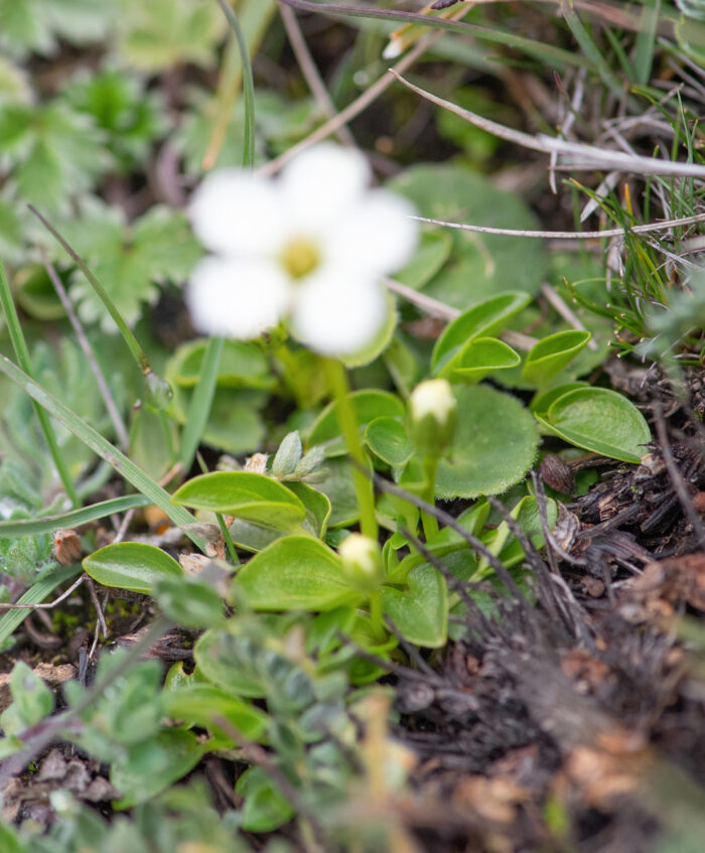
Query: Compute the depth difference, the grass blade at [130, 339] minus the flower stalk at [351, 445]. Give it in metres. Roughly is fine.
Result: about 0.03 m
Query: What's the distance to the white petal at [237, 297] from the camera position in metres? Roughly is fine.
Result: about 0.11 m
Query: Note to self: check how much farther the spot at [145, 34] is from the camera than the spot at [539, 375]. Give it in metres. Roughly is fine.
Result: about 0.06 m
